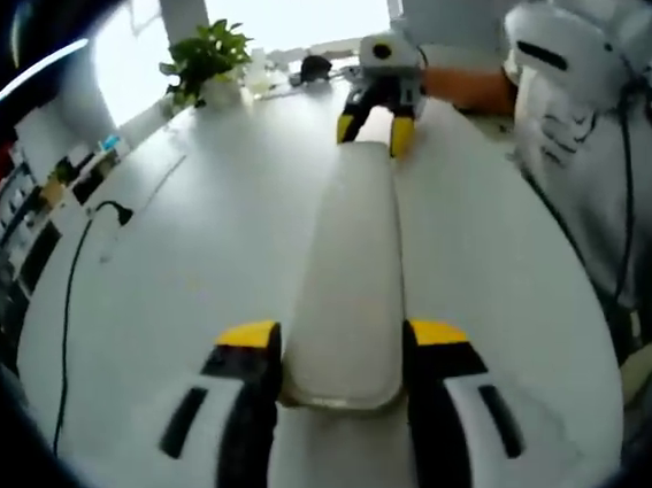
Along the viewing direction, how far away is the leafy green plant? Answer: 618 mm
How far into the scene is the white table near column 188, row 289, counting from the camera? Answer: 179 mm
Determine the physical width of the case. Answer: 57 mm
